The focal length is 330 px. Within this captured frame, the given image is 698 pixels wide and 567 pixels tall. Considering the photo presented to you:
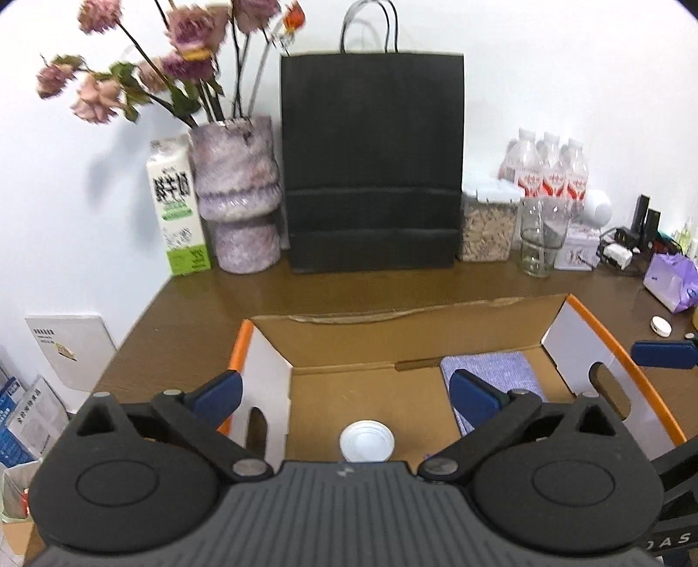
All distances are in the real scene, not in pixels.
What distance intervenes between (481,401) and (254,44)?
22.82 inches

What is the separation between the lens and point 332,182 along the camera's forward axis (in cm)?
44.1

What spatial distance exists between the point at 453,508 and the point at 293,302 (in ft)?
1.32

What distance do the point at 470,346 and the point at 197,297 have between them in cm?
38.2

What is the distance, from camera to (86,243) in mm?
586

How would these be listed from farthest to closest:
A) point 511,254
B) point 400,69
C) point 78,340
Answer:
point 78,340, point 511,254, point 400,69

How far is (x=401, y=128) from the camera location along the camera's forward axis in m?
0.40

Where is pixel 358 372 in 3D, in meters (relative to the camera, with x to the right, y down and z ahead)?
(0.012, 0.081, 0.317)

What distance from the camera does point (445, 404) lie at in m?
0.28

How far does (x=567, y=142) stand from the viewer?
488 millimetres

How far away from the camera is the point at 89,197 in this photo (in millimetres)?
531

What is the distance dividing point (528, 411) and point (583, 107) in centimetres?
69.1

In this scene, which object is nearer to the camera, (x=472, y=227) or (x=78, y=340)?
(x=472, y=227)

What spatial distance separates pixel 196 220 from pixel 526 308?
0.48m

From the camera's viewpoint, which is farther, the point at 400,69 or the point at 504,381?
the point at 400,69

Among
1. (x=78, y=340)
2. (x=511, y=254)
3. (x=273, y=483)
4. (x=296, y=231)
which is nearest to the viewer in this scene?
(x=273, y=483)

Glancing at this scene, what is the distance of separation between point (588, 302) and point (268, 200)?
511 millimetres

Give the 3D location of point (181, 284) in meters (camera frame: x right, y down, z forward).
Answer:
(-0.273, -0.011, 0.492)

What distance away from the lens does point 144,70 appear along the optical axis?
328mm

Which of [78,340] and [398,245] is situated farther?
[78,340]

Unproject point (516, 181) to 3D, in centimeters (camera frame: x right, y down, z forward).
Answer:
(29.6, -19.2, 49.0)

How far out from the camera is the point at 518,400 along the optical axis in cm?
8.8

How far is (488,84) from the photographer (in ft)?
1.47
